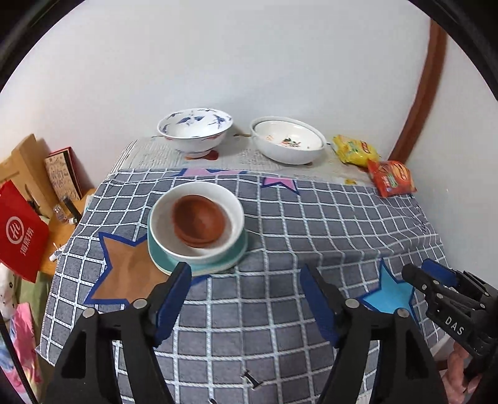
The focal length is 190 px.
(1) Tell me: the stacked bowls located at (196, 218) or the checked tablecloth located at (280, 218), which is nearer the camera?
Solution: Looks like the stacked bowls.
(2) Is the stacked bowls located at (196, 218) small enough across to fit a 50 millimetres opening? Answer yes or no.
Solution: no
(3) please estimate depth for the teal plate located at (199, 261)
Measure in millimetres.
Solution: 211 millimetres, roughly.
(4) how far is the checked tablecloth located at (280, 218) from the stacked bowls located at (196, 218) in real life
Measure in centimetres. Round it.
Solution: They're about 15 centimetres apart.
